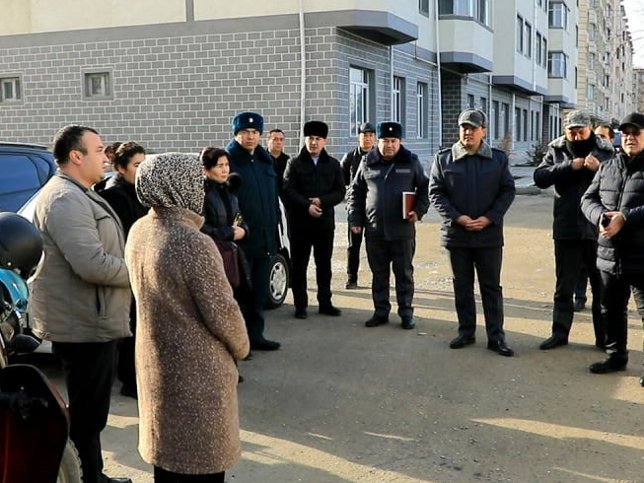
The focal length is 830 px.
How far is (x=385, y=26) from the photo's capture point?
1810 cm

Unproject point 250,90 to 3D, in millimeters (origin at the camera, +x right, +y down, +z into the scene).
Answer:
(-1563, -3346, 18362)

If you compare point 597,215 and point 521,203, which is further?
point 521,203

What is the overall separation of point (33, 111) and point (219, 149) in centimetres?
1585

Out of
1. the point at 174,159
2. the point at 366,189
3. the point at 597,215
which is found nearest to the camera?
the point at 174,159

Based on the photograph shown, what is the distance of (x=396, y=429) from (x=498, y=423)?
2.22 ft

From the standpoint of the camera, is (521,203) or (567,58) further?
(567,58)

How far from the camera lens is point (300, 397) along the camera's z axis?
5.93 m

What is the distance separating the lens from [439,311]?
8.68 metres

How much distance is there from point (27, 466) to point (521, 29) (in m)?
34.0

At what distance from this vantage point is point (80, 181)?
4059 millimetres

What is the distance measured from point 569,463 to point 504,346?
2.35 meters

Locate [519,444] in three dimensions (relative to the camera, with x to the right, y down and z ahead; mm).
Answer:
(1206, 1239, 4998)

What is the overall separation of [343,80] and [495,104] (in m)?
17.7

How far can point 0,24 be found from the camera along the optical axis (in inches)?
811

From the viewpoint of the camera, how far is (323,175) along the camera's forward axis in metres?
8.57

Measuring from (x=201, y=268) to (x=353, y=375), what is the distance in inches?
134

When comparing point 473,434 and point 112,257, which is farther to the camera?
point 473,434

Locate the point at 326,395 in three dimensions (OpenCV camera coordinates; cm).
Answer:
(4, 112, 596)

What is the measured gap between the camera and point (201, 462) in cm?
334

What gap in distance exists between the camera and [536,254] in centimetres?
1264

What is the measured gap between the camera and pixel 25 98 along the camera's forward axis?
20.7 m

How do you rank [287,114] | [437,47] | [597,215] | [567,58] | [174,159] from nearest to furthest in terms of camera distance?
[174,159] → [597,215] → [287,114] → [437,47] → [567,58]
